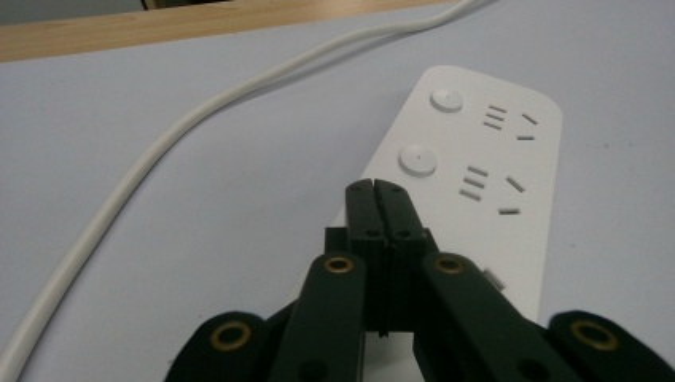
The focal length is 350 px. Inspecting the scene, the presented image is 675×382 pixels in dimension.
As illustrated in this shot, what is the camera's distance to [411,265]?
3.01 inches

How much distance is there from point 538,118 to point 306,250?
11.8 centimetres

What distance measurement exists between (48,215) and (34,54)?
176mm

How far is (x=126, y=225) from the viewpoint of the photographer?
145 millimetres

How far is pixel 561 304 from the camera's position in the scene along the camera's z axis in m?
0.135

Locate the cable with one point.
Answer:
(159,150)

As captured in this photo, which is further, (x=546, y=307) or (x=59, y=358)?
(x=546, y=307)

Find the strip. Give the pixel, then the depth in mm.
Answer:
(478, 183), 128 mm

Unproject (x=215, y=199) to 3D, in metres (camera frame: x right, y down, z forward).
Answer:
(-0.055, 0.004, 0.155)

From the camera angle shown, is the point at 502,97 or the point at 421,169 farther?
the point at 502,97

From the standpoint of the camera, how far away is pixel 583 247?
0.496 ft

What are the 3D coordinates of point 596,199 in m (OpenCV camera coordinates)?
(0.127, 0.004, 0.168)

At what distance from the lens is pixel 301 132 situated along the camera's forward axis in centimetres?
18.4

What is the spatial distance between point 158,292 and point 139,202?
0.149 ft

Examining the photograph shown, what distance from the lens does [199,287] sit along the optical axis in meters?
0.131

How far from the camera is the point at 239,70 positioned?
21.4 centimetres

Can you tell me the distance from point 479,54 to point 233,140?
18.0cm

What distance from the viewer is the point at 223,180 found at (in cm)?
16.2

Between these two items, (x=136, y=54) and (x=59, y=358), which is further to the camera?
(x=136, y=54)
